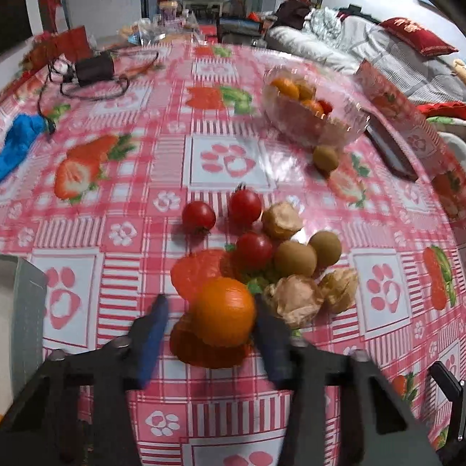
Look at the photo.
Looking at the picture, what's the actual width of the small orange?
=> About 1.3 inches.
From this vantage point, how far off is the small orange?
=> About 3.8 inches.
